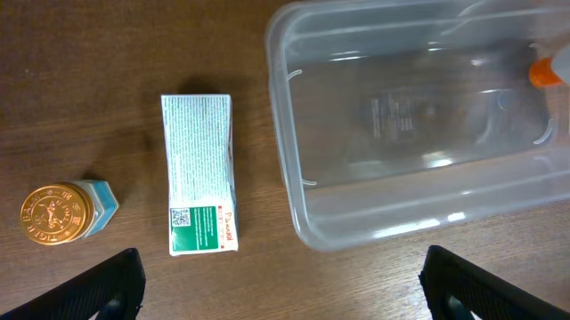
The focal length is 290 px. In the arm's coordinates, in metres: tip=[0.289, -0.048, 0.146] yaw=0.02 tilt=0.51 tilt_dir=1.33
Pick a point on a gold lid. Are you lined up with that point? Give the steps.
Gold lid: at (54, 213)
Spot straight below the gripper: (258, 206)
Error right in the picture ≈ -0.131 m
Error up in the picture ≈ 0.002 m
Picture right, in the arm's axes = (cos(yaw), sin(yaw)) = (cos(0.02), sin(0.02)) = (1.000, 0.020)
Picture up, in the arm's axes = (-sin(yaw), cos(yaw)) = (-0.020, 1.000)
Move = error right × picture right + error up × picture up = -0.131 × (1.000, 0.020) + 0.002 × (-0.020, 1.000) = (-0.131, -0.001) m
Target = tip + move = (0.289, -0.048) + (-0.131, -0.001) = (0.158, -0.049) m
Length of the move = √((-0.131)² + (-0.001)²) = 0.131 m
Lined up (within 0.02 m)? 0.131 ≥ 0.02, so no
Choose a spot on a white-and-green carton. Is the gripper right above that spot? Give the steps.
White-and-green carton: at (197, 115)
Spot straight below the gripper: (258, 206)
Error right in the picture ≈ -0.049 m
Error up in the picture ≈ 0.072 m
Picture right, in the arm's axes = (cos(yaw), sin(yaw)) = (cos(0.02), sin(0.02)) = (1.000, 0.020)
Picture up, in the arm's axes = (-sin(yaw), cos(yaw)) = (-0.020, 1.000)
Move = error right × picture right + error up × picture up = -0.049 × (1.000, 0.020) + 0.072 × (-0.020, 1.000) = (-0.050, 0.071) m
Target = tip + move = (0.289, -0.048) + (-0.050, 0.071) = (0.239, 0.023) m
Length of the move = √((-0.050)² + 0.071²) = 0.087 m
Lined up (within 0.02 m)? 0.087 ≥ 0.02, so no
